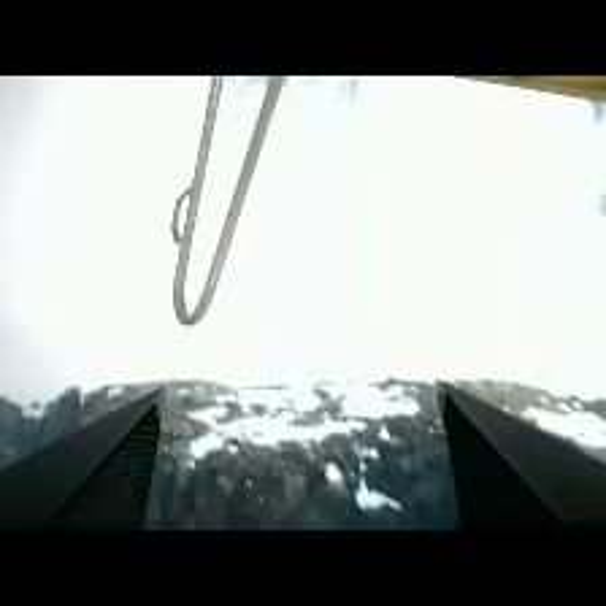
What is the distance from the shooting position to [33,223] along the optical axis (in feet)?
1.109

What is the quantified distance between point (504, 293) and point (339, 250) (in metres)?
0.078

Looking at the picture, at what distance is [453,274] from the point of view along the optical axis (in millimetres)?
298

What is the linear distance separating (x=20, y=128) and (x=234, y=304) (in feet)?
0.481

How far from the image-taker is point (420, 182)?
0.988ft

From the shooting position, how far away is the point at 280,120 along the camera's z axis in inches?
12.35

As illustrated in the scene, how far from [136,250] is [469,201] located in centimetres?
16.3

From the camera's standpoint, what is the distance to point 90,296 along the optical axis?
333 mm

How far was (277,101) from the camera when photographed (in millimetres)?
314

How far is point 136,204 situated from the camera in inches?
12.92

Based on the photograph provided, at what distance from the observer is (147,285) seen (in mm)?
328

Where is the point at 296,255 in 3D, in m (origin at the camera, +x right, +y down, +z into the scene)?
(0.006, -0.028, 0.312)

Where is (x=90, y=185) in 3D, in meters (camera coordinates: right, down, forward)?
(-0.099, -0.066, 0.333)

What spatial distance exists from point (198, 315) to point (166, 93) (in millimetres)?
113

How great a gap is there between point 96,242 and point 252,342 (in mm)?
97

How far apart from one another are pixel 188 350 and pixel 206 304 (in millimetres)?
25

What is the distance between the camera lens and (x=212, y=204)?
32.0cm

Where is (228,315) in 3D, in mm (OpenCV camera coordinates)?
(-27, 1, 319)
